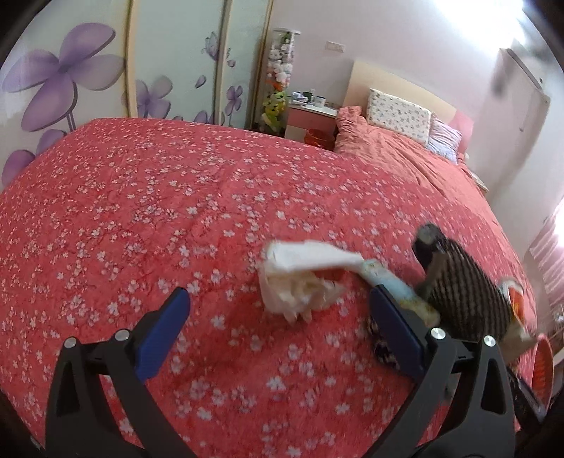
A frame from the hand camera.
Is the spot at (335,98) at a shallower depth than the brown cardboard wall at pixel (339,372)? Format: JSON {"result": null}
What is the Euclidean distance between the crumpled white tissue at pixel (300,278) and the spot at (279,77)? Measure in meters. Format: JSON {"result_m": 1.979}
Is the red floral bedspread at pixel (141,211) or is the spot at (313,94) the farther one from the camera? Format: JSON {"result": "spot at (313,94)"}
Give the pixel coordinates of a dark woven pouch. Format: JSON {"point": [462, 282]}
